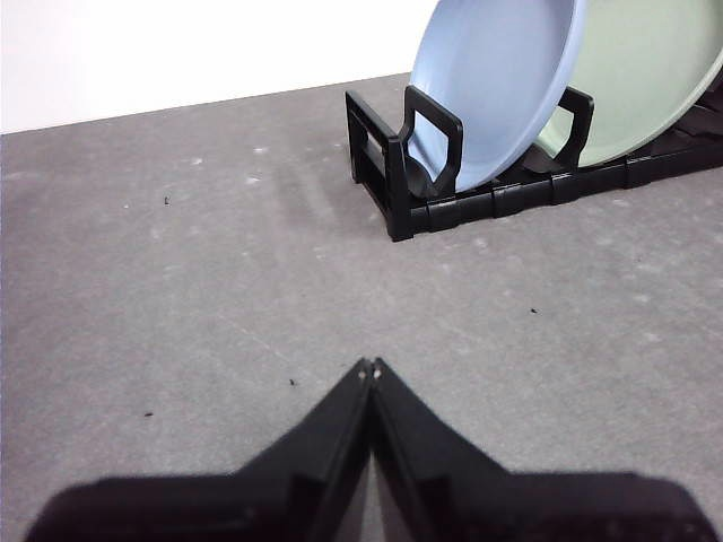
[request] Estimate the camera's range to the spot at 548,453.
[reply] Roughly 0.228m from the viewpoint.
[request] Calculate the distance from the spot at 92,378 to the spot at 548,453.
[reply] It's about 0.239m.
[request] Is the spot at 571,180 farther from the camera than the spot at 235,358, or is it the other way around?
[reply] Looks like the spot at 571,180.
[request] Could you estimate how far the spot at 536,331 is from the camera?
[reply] Maybe 0.290m.
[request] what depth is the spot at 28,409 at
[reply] That's 0.269m.
